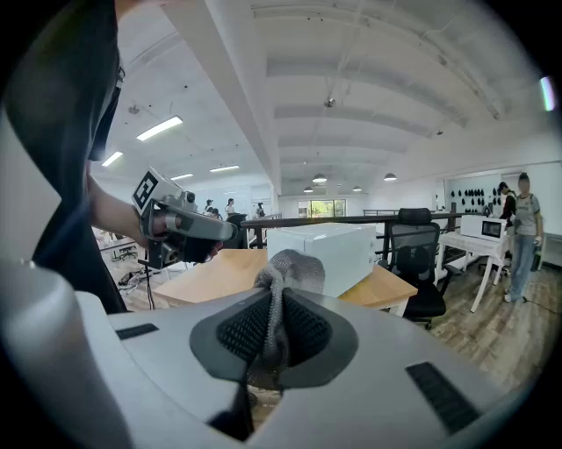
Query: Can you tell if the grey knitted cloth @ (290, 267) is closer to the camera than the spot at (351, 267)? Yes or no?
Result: yes
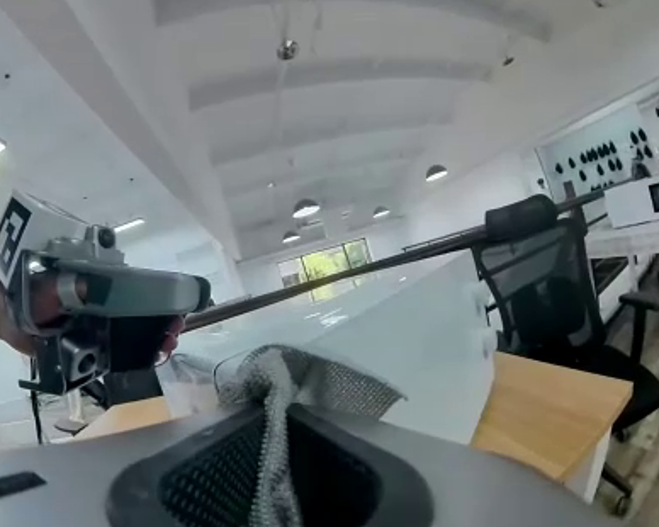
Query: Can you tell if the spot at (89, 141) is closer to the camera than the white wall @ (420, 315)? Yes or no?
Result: no
